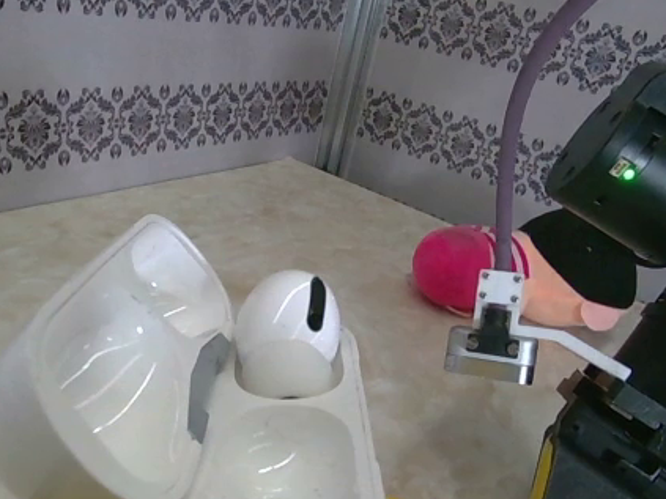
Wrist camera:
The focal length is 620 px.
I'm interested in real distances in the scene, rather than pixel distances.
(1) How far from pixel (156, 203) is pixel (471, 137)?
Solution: 41 centimetres.
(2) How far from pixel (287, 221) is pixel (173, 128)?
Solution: 16 centimetres.
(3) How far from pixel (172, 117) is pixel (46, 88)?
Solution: 15 centimetres.
